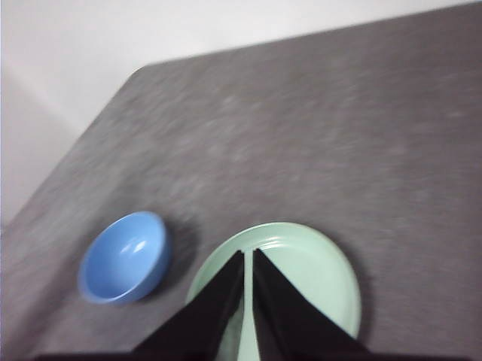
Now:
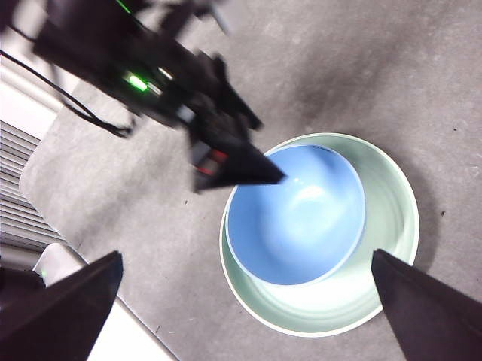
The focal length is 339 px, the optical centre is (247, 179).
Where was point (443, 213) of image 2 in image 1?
[370, 278]
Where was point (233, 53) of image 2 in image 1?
[184, 169]
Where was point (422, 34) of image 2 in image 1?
[330, 149]
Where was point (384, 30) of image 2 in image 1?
[303, 148]
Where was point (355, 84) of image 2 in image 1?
[287, 187]
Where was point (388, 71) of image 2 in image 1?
[310, 175]
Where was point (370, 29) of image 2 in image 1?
[292, 148]
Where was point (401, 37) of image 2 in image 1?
[316, 152]
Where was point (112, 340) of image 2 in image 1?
out of view
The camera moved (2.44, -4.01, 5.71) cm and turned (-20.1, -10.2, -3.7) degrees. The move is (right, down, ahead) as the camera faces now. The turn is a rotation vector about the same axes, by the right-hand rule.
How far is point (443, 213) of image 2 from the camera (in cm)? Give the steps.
In image 1: (370, 278)
Lens distortion: small
Without the rotation = (370, 278) rotated by (20.1, 10.2, 3.7) degrees = (434, 169)
Shift in y = 169 − 213 = -44 px
Pixels from centre = 169 − 179 = -10 px
Depth = (focal length × move down − pixels from centre × move ahead) ÷ shift = (339 × (-4.01) − (-10) × 5.71) ÷ (-44) = (-1359.39 − (-57.1)) ÷ (-44) = -1302.29 ÷ (-44) = 29.6 cm
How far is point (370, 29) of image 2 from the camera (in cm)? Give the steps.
In image 1: (292, 148)
Lens distortion: small
Without the rotation = (292, 148) rotated by (20.1, 10.2, 3.7) degrees = (371, 20)
Shift in y = 20 − 29 = -9 px, too small to triangulate
Depth by eye ≈ 41.5 cm
